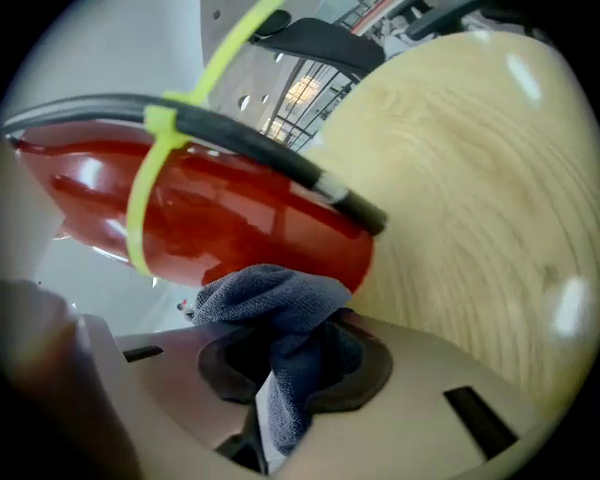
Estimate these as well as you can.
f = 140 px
Q1. How far away from the viewer does point (x=180, y=321) sit? Roughly is fine. Reply in plain English.
A1. Point (x=180, y=321) sits about 3.6 metres away.

